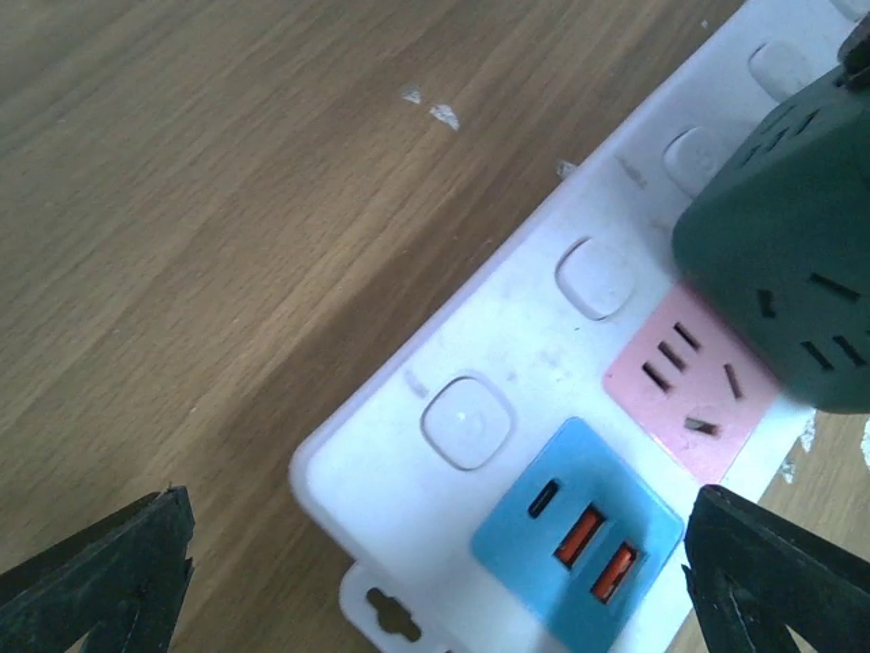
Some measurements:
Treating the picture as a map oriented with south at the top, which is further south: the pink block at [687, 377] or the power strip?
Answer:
the pink block
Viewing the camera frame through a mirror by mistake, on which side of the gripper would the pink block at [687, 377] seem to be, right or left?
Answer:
left
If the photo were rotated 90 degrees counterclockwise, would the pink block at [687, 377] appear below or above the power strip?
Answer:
above
